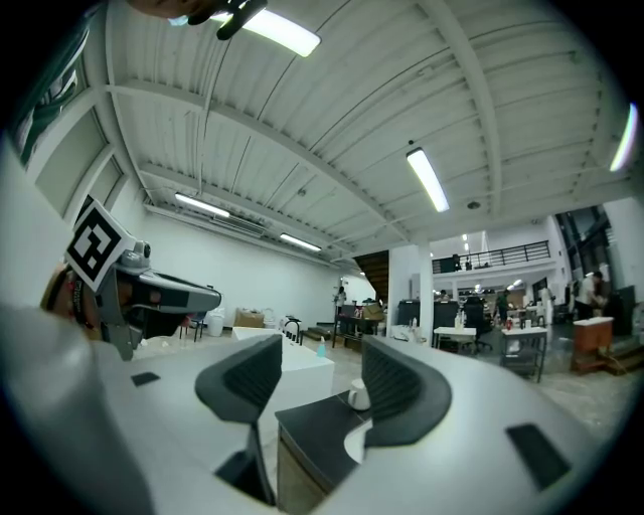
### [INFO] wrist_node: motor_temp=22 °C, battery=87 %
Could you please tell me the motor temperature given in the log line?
22 °C

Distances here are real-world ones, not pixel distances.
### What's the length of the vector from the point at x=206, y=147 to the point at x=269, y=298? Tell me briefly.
Estimated: 13.1 ft.

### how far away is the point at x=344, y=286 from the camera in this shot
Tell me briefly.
18.2 ft, roughly.

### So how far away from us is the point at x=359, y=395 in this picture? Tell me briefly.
Roughly 1.4 ft from the viewpoint.

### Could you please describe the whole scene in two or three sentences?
A wide-angle camera looks past a pair of dark gripper jaws towards a white mug on a dark-topped surface, with a white table nearby. On the left is another device carrying a black-and-white square marker. Behind them is a spacious room with a white beamed ceiling, long ceiling lights, desks and a railed upper level.

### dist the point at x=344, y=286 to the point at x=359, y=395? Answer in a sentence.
It's about 17.1 ft.

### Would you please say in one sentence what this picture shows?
It shows a fisheye view past two dark, ridged gripper fingers into a large, white-walled indoor workspace with tables and equipment.

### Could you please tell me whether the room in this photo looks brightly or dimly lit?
Brightly lit

